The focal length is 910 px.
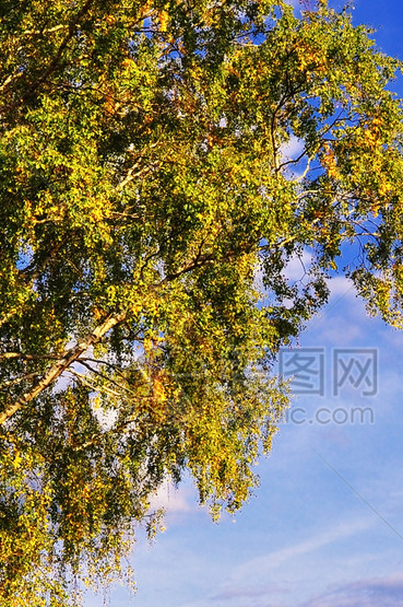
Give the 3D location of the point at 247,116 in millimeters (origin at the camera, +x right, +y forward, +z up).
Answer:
(860, 16994, 3400)

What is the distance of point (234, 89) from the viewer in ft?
55.9

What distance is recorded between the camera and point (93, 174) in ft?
42.9

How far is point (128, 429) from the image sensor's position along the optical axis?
54.7ft

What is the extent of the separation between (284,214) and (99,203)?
3626 mm

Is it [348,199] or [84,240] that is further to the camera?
[348,199]

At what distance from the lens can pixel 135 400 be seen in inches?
614

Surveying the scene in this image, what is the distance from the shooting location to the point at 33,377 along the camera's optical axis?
16100 mm

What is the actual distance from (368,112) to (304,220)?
7.72 ft

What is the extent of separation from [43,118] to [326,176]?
605 centimetres

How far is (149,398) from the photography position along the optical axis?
15615mm

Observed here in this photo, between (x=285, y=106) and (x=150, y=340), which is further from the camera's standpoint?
(x=285, y=106)

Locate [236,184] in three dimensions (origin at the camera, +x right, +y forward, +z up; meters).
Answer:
(0.56, 14.52, 1.86)

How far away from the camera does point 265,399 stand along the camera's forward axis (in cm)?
1654

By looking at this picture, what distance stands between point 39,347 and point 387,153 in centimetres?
730

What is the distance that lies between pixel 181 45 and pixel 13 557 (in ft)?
31.6

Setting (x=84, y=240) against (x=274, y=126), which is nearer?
(x=84, y=240)

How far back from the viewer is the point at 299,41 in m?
16.7

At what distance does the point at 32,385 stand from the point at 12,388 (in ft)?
1.15

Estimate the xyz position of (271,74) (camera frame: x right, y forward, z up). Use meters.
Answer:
(1.28, 16.82, 4.10)

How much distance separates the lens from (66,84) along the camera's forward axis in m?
16.3
